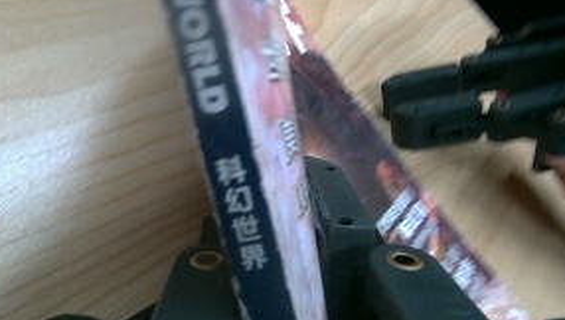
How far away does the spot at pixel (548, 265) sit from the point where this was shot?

270 millimeters or so.

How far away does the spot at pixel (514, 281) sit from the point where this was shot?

240 millimeters or so.

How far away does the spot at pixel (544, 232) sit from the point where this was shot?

289 millimeters or so.

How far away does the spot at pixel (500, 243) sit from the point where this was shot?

250 millimeters or so.

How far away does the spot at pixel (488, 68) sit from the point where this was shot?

238 millimeters or so.

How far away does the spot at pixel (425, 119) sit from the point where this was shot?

208 millimeters or so.

